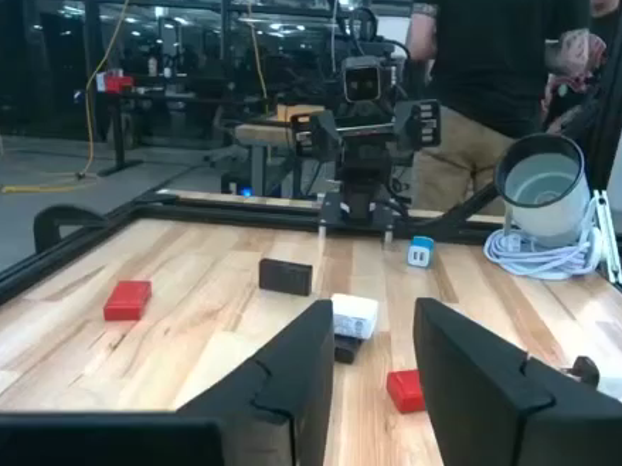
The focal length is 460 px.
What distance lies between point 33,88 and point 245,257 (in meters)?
4.972

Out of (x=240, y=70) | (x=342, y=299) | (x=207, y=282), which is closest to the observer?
(x=342, y=299)

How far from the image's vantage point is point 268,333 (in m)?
0.463

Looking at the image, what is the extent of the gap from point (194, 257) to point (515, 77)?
1.127 meters

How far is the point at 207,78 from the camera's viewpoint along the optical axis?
174.15 inches

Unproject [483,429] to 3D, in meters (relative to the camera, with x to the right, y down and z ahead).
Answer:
(0.026, 0.030, 0.067)

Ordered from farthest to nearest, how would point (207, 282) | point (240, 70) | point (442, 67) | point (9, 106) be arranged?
point (9, 106) → point (240, 70) → point (442, 67) → point (207, 282)

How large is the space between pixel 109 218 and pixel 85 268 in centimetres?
14.5

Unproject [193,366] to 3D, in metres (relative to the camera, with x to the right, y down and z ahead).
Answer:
(-0.103, 0.117, 0.408)

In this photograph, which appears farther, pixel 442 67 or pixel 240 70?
pixel 240 70

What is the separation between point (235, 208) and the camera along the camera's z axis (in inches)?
32.34

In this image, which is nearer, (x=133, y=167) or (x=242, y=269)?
(x=242, y=269)

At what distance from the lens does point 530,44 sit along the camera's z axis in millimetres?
1276

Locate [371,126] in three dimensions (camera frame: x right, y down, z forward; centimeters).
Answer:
(7.5, -12.9, 55.8)

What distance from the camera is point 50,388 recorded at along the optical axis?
371mm

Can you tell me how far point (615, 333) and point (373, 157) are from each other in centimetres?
39.9

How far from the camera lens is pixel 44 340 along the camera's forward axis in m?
0.435

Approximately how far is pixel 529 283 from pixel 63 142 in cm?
517.3

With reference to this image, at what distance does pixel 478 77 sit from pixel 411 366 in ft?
3.781

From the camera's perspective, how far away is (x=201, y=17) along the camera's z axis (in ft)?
13.963

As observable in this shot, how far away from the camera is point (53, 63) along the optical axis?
14.906 ft

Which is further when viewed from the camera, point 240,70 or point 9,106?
point 9,106

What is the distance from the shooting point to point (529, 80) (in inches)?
52.03
